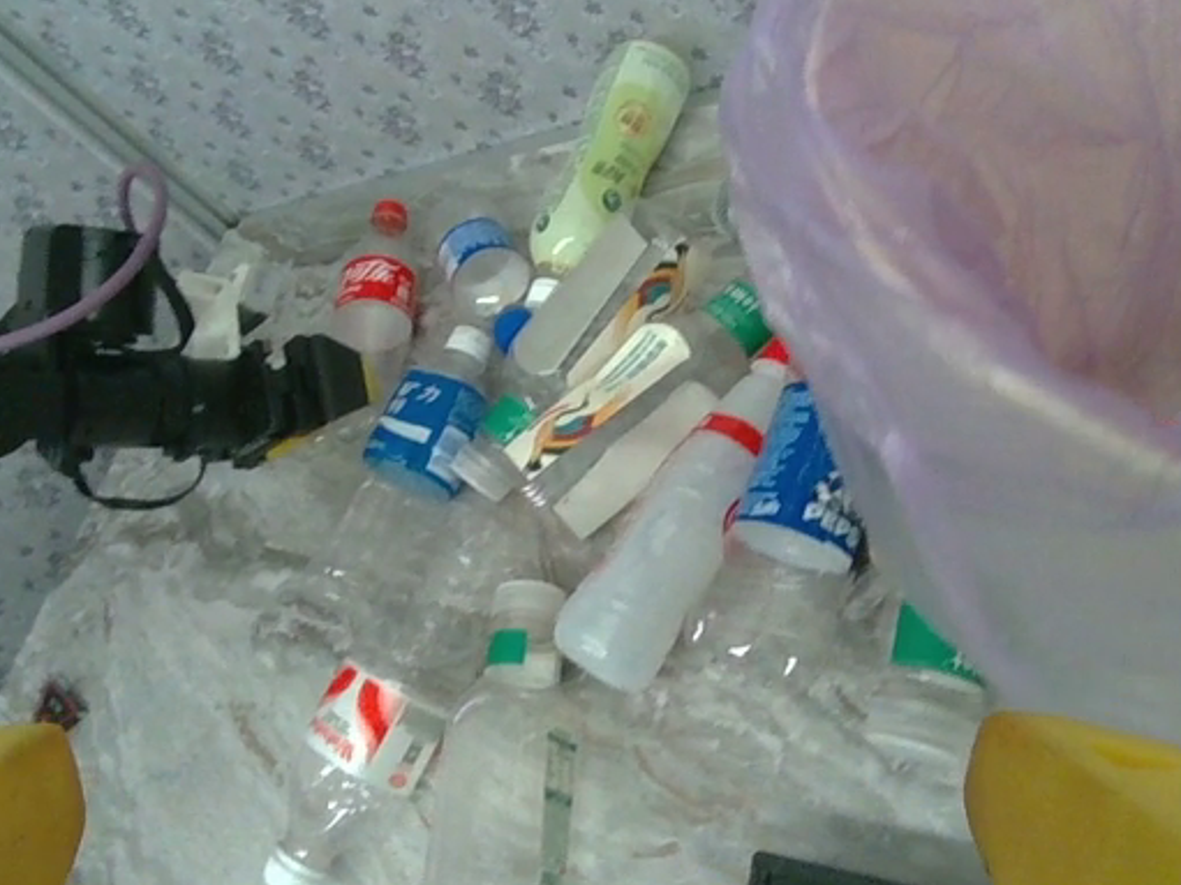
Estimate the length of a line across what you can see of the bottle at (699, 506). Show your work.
Real size ≈ 18.5 cm
Opposite edges: (590, 671), (787, 375)
Apparent size = √((787 − 590)² + (671 − 375)²) = 356 px
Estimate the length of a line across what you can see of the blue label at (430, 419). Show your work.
Real size ≈ 6.8 cm
Opposite edges: (411, 471), (448, 376)
Apparent size = √((448 − 411)² + (471 − 376)²) = 102 px
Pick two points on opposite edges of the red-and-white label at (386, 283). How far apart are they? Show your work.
Real size ≈ 5.4 cm
Opposite edges: (343, 278), (414, 287)
Apparent size = √((414 − 343)² + (287 − 278)²) = 72 px
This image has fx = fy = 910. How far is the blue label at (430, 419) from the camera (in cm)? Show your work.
Distance = focal length × real size / apparent size = 910 × 6.8 / 102 = 60.7 cm
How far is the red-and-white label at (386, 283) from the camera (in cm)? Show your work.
Distance = focal length × real size / apparent size = 910 × 5.4 / 72 = 68.2 cm
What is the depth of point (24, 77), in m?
0.871
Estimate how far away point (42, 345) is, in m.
0.467
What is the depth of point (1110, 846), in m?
0.072
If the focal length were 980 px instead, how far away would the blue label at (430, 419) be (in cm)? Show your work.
Distance = focal length × real size / apparent size = 980 × 6.8 / 102 = 65.3 cm
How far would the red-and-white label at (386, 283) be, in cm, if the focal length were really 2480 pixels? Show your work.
Distance = focal length × real size / apparent size = 2480 × 5.4 / 72 = 186.0 cm
